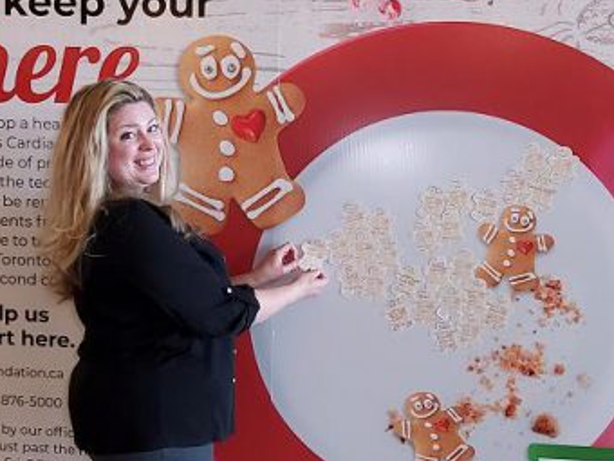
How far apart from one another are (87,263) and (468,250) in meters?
0.76

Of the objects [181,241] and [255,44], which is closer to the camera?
[181,241]

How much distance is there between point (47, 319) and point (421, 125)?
904 mm

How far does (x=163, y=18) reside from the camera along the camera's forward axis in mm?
1769

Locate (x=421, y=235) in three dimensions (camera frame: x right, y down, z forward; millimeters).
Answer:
(238, 11, 1761)

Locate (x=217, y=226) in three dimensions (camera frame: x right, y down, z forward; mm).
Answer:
(-189, -8, 1806)

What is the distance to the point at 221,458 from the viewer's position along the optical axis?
73.2 inches

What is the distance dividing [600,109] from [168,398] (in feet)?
3.32

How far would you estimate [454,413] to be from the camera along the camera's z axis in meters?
1.79

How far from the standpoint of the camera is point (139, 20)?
177 centimetres

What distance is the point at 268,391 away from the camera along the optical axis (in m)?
1.83

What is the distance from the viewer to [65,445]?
189cm

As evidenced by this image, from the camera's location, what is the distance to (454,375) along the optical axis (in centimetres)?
178

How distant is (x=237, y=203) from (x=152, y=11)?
0.44 metres

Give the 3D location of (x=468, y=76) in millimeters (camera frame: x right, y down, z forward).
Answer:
(330, -314, 1725)

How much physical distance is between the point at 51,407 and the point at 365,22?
1068 mm

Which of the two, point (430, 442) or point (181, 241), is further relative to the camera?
point (430, 442)

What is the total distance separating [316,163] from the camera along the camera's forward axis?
1.78 meters

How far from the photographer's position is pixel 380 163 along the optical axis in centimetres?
176

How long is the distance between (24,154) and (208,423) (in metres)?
0.72
